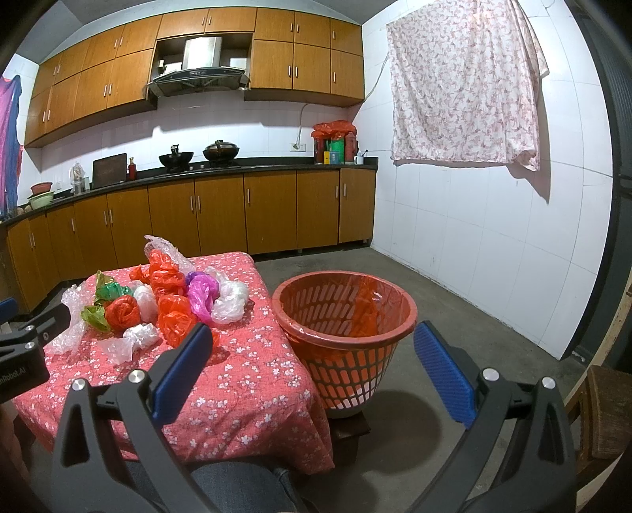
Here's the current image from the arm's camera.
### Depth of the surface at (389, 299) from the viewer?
51.7 centimetres.

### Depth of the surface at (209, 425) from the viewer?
20.6 centimetres.

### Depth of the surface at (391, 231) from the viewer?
197.7 centimetres.

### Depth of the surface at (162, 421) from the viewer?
5.3 centimetres.

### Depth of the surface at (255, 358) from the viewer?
30.4 centimetres.

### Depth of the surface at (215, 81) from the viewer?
155.3 centimetres.

